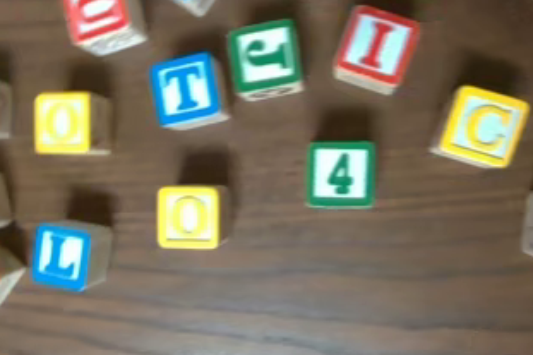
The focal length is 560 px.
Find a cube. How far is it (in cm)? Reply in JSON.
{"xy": [340, 160], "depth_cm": 25.6}
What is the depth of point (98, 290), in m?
0.317
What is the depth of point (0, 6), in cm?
31.6
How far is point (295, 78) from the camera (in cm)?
25.7
